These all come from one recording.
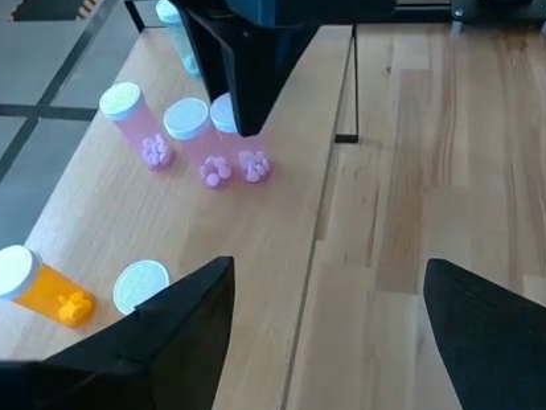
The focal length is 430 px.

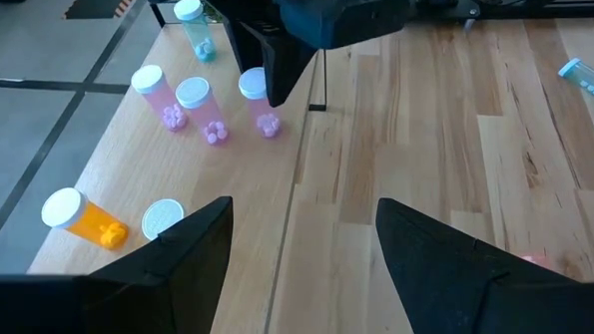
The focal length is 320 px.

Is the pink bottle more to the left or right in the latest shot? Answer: left
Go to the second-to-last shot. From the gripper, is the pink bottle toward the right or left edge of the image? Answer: left
